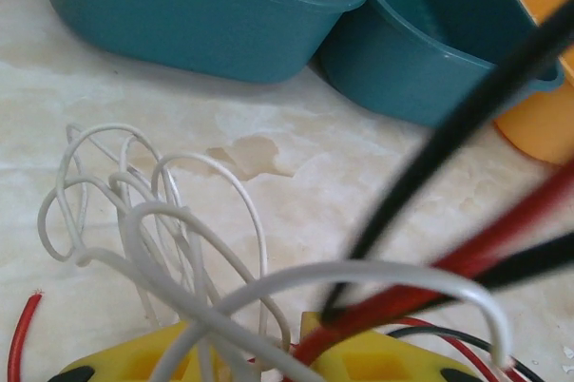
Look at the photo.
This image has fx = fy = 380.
left or right from the jaws to the yellow tub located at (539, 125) ... Right.
the yellow tub depth from viewpoint ... 27.7 centimeters.
